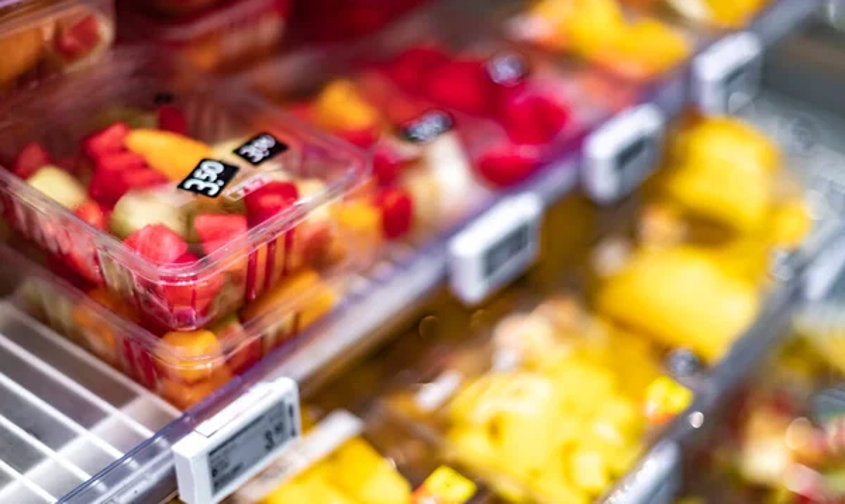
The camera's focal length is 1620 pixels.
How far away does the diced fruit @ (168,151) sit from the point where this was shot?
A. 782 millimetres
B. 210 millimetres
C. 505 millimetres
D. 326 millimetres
A
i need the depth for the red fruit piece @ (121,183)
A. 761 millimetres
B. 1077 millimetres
A
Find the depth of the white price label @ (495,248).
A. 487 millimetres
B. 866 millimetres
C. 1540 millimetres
B
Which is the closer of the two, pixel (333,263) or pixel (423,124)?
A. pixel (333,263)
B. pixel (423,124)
A
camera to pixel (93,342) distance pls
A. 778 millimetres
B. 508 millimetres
A
